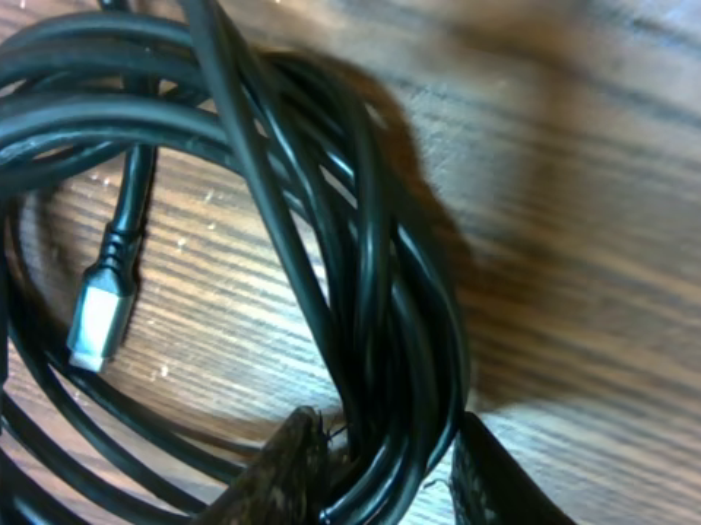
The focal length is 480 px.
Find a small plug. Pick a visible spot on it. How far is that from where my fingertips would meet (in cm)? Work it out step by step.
Where the fingertips would meet: pixel (395, 434), depth: about 9.5 cm
Small plug: pixel (110, 282), depth: about 10.9 cm
Ahead = object depth - fingertip depth = 10.9 - 9.5 = 1.4 cm
Right of the fingertips: about -6.6 cm
Down from the fingertips: about -3.0 cm
Total distance = sqrt(ahead^2 + right^2 + down^2) = sqrt(1.4^2 + (-6.6)^2 + (-3.0)^2) = 7.4 cm
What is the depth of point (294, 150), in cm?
7.8
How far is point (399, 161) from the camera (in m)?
0.088
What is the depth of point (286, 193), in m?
0.086
